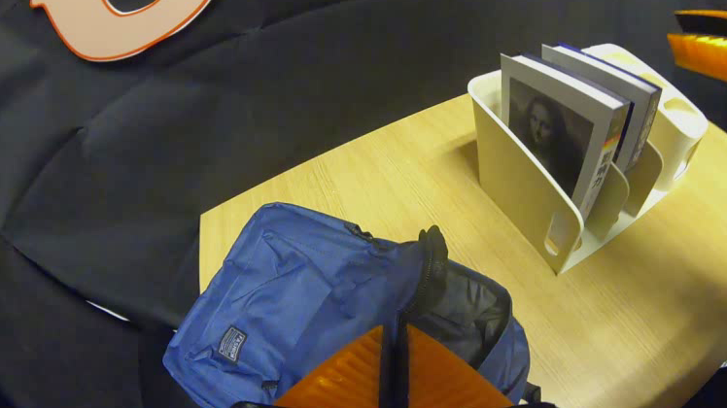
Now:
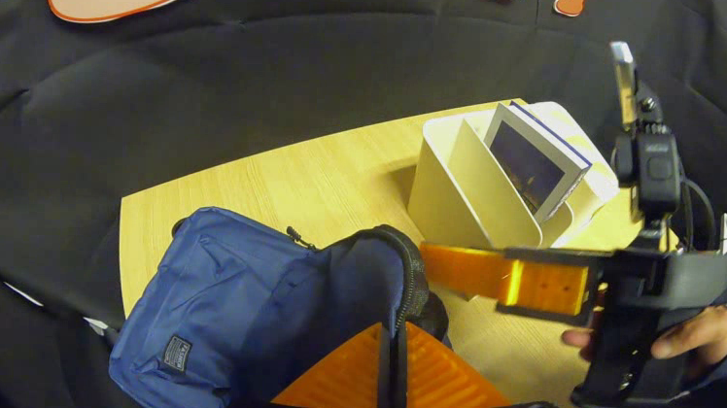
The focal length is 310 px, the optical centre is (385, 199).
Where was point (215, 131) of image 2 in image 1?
[273, 136]
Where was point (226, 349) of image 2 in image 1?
[280, 341]
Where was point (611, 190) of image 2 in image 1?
[699, 126]
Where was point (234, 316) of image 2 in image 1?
[292, 309]
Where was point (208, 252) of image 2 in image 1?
[271, 246]
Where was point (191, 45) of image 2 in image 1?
[222, 59]
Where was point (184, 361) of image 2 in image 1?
[237, 352]
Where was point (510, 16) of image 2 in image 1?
out of view
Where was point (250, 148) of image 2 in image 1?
[314, 147]
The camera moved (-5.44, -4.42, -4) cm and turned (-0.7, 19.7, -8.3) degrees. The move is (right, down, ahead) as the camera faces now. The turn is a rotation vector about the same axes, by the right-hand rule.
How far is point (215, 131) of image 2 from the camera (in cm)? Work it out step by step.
Same point in image 1: (273, 136)
Lens distortion: too large to triangulate
Depth by eye ~ 48.4 cm
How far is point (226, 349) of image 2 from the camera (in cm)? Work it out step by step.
Same point in image 1: (280, 341)
Lens distortion: too large to triangulate
Depth by eye ~ 28.5 cm
